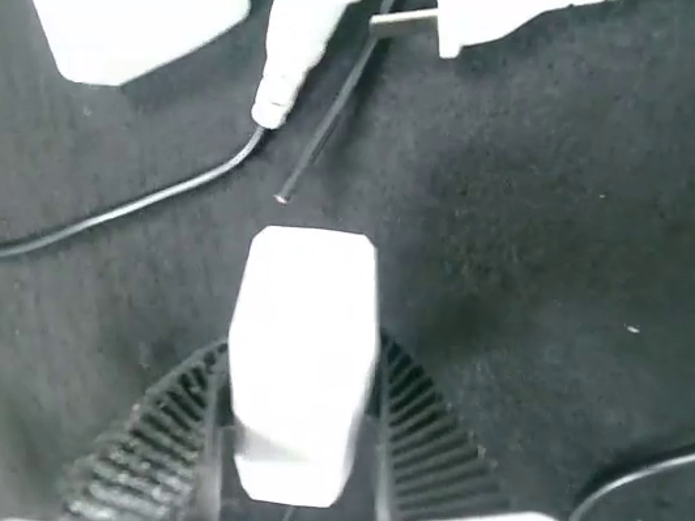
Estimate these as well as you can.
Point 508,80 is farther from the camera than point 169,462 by 50 millimeters.
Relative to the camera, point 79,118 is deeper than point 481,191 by 27 millimeters.
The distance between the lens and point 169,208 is 170 millimeters.
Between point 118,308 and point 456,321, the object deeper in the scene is point 118,308.
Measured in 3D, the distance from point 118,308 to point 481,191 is 113 millimeters.
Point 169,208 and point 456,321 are 87 millimeters apart.
